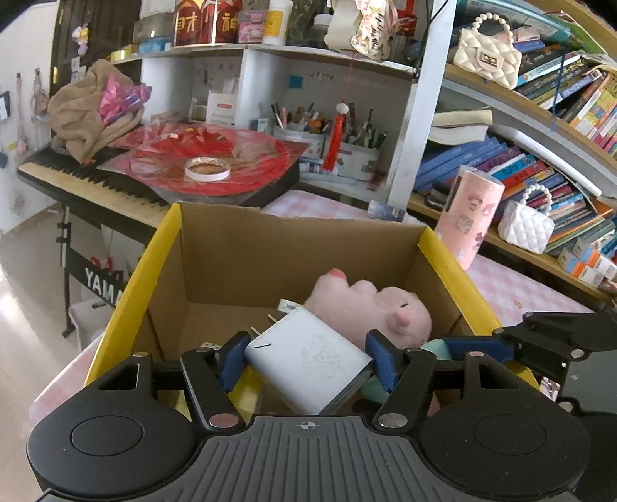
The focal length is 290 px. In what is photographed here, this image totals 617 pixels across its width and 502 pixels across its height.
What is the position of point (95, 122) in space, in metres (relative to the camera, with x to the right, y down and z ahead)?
(-0.613, -0.413, 0.576)

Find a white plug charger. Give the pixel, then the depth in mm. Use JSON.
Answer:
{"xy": [309, 360], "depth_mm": 126}

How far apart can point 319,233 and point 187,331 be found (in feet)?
0.51

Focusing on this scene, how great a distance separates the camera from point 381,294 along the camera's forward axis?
0.23 m

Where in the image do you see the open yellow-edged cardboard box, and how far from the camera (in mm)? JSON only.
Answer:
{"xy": [270, 246], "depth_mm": 255}

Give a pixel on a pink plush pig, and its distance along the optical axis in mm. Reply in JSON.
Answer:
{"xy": [377, 309], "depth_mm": 218}

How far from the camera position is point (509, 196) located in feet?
1.60

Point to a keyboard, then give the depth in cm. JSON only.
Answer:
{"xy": [85, 186], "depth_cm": 45.8}

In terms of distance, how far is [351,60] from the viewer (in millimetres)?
501

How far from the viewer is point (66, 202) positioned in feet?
1.50

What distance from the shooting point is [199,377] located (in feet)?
0.26

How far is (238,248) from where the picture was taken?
0.829 ft

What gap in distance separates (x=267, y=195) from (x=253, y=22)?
0.47 metres

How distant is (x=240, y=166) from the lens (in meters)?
0.49

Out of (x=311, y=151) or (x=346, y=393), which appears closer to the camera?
(x=346, y=393)

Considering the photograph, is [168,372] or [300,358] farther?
[300,358]

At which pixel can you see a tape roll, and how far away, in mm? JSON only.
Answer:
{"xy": [208, 168], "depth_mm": 455}

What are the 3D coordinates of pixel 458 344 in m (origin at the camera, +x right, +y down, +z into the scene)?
(0.096, 0.050, 0.164)

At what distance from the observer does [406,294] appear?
222 mm

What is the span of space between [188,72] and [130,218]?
738 mm

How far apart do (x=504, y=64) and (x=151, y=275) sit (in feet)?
1.96

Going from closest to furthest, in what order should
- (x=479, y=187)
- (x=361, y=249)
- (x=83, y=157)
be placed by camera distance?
(x=361, y=249) < (x=479, y=187) < (x=83, y=157)
